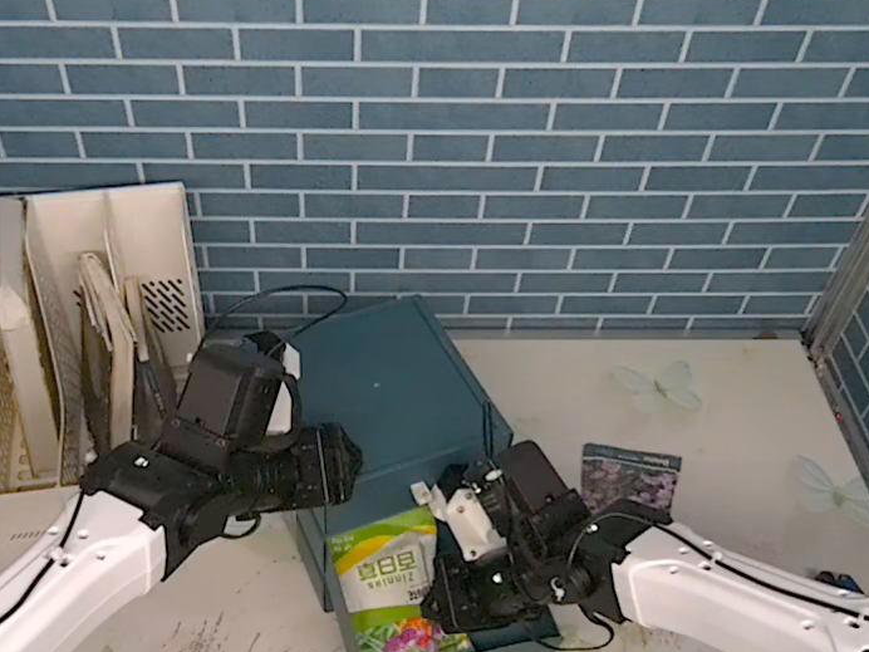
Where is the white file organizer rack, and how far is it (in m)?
(93, 318), 0.961 m
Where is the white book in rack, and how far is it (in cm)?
(14, 302), 88.9 cm
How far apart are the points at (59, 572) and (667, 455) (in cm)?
80.4
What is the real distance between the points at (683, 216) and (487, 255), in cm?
24.0
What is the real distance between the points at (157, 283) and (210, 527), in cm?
56.4
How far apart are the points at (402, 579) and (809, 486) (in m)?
0.54
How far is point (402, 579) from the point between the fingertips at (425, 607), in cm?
3.4
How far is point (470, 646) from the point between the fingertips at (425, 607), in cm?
5.9
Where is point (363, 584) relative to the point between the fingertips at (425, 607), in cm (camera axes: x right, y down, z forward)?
-5.9, -2.0, 0.7
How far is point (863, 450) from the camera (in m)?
1.19
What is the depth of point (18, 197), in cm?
98.9
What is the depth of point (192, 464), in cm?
63.8
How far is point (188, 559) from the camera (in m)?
0.61
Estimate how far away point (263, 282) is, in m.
1.21
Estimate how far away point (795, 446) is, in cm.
112.9
